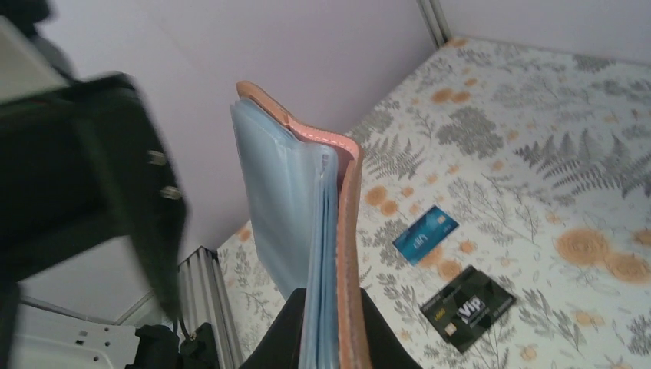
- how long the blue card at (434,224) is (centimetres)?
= 8.5
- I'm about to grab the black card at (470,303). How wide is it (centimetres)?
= 8.8
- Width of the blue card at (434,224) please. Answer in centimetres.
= 4.4
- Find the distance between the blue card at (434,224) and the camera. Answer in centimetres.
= 47.0
